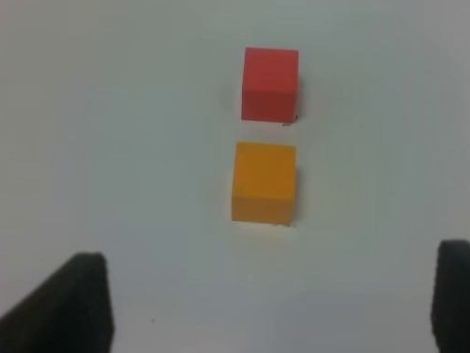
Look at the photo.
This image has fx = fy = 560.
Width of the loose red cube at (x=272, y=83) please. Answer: 4.0cm
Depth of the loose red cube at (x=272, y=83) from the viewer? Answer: 41.1cm
